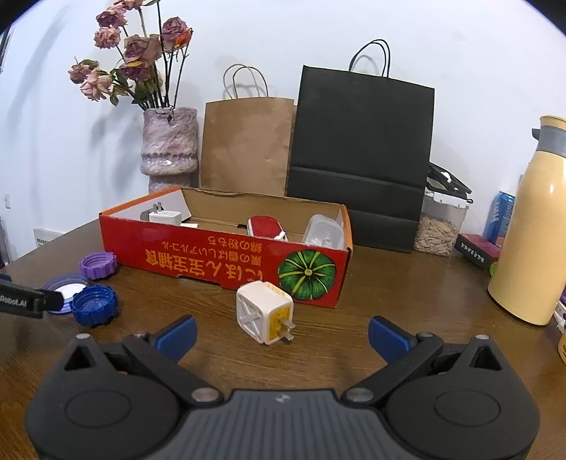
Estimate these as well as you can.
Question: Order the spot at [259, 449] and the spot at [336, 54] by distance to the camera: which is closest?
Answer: The spot at [259, 449]

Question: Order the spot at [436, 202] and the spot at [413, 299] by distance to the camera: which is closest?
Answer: The spot at [413, 299]

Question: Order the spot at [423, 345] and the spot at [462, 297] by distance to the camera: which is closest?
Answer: The spot at [423, 345]

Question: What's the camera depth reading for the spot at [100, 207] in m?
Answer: Approximately 0.693 m

